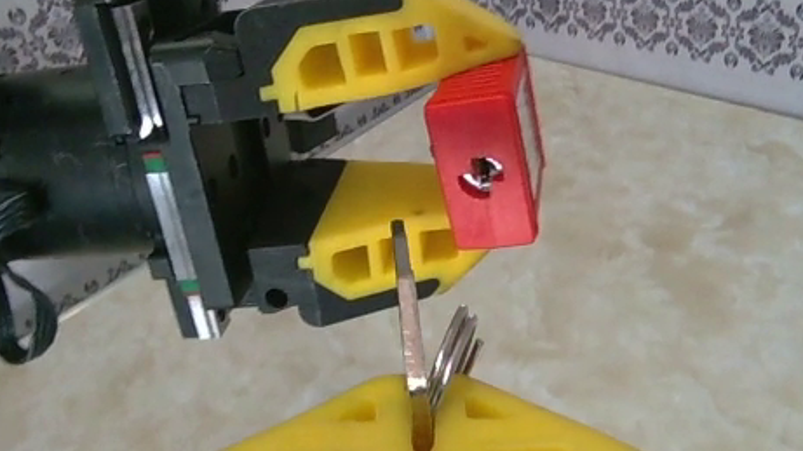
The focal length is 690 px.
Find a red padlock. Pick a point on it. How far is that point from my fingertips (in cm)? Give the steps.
Where the fingertips would meet: pixel (414, 414), depth: about 9.3 cm
Red padlock: pixel (481, 114), depth: about 15.3 cm
Forward = object depth - fingertip depth = 15.3 - 9.3 = 6.0 cm
Right of the fingertips: about 1.5 cm
Down from the fingertips: about -4.4 cm
Total distance = sqrt(forward^2 + right^2 + down^2) = sqrt(6.0^2 + 1.5^2 + (-4.4)^2) = 7.6 cm
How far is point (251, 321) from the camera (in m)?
0.539
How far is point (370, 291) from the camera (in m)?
0.184
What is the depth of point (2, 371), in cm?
55.0
